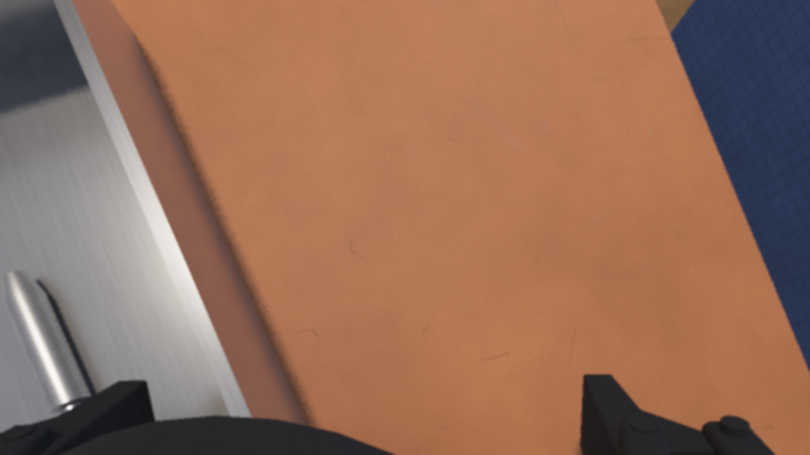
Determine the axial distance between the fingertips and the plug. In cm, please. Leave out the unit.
2.0
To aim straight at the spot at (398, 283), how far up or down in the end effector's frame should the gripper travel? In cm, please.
1.5 up
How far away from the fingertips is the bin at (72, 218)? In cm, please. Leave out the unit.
10.5
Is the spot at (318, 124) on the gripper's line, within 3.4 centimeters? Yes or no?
no
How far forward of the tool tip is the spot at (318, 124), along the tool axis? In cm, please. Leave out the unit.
7.3
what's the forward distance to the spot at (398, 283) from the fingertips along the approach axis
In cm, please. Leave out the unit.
5.1
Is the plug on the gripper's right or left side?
left
